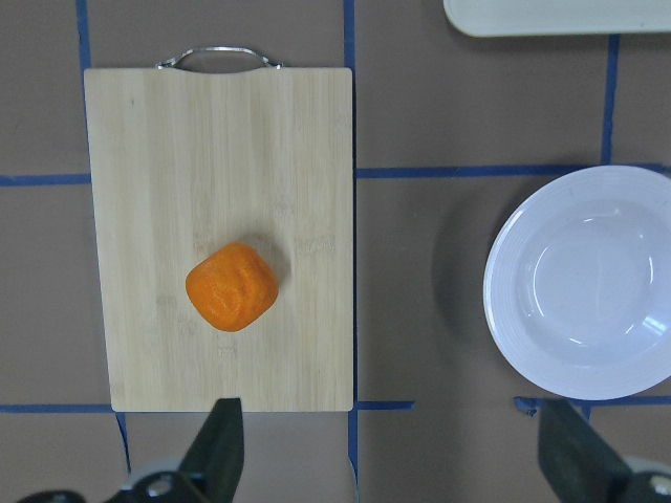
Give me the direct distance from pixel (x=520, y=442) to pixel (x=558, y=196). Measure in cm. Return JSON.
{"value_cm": 25.4}
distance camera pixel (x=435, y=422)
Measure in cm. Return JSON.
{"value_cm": 48.3}
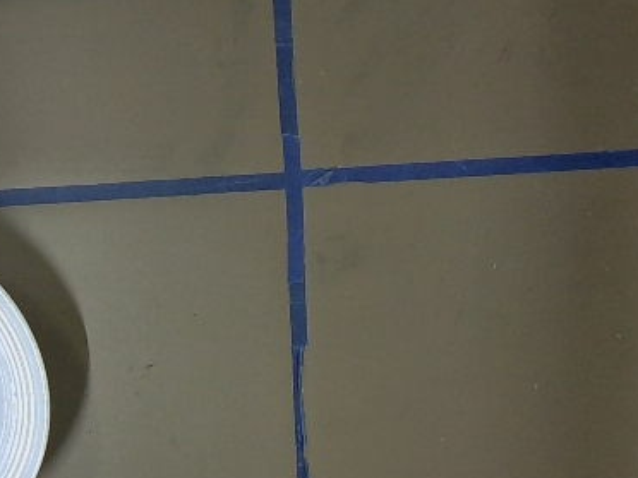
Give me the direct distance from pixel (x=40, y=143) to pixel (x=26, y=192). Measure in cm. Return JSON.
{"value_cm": 3.1}
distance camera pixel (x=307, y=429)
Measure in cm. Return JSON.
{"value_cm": 49.5}
